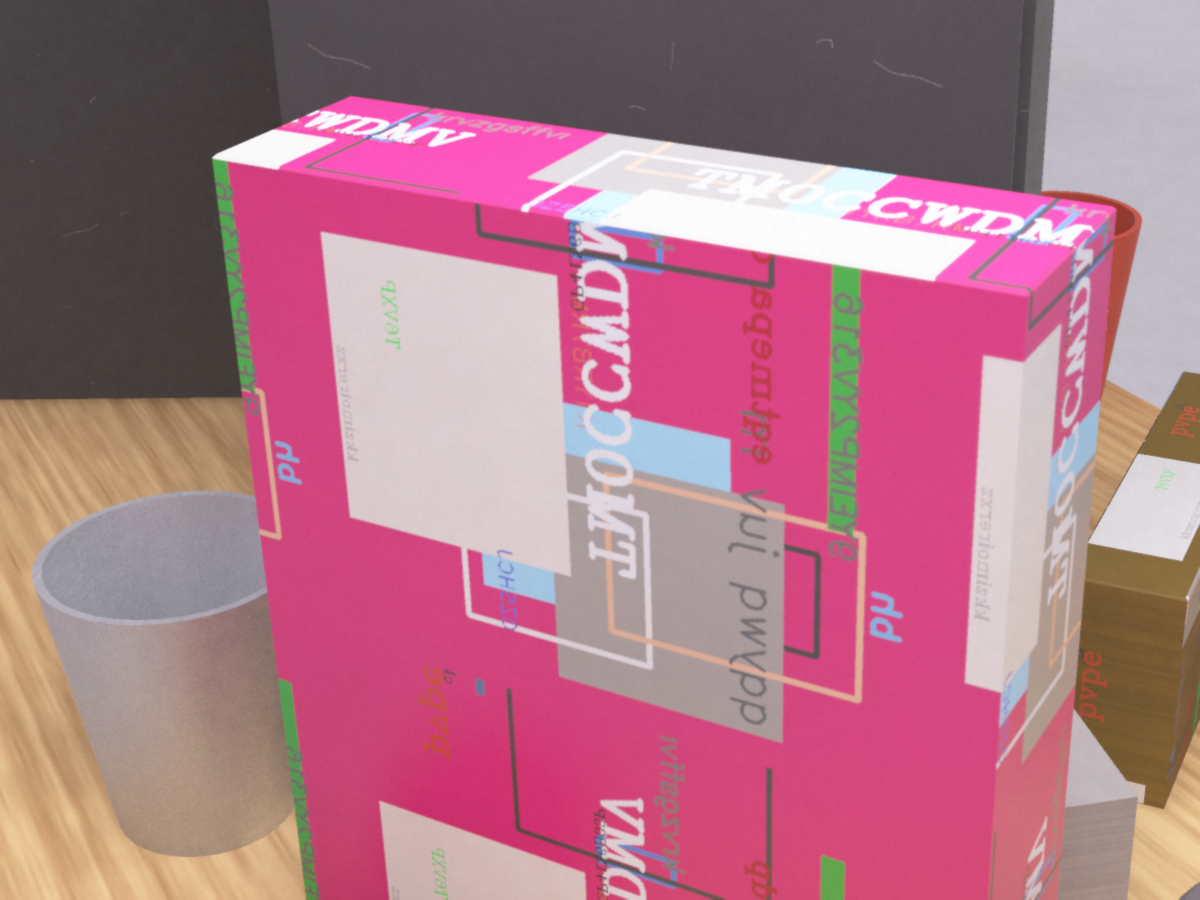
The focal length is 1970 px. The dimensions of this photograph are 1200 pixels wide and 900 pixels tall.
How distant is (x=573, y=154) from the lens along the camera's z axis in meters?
0.47

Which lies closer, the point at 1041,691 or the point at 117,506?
the point at 1041,691

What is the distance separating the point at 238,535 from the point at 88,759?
0.351 feet

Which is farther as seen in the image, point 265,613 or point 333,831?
point 265,613

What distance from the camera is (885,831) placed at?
459 mm

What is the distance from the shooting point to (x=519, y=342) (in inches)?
17.99

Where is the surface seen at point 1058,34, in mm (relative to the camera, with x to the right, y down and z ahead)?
(932, -844, 4010)

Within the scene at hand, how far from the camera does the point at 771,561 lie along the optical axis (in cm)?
44.5

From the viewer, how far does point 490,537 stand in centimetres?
48.7

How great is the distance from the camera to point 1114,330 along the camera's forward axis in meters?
0.94

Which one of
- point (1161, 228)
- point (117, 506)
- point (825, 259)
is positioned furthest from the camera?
point (1161, 228)

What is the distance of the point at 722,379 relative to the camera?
0.43 meters

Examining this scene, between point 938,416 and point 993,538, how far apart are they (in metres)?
0.03

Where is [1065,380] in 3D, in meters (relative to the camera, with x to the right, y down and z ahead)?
(0.099, -0.015, 0.421)

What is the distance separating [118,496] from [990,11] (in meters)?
0.51

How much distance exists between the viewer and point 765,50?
1.825 feet

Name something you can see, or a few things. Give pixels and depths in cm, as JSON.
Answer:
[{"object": "box", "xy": [1147, 606], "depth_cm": 64.1}]

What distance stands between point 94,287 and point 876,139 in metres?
0.53
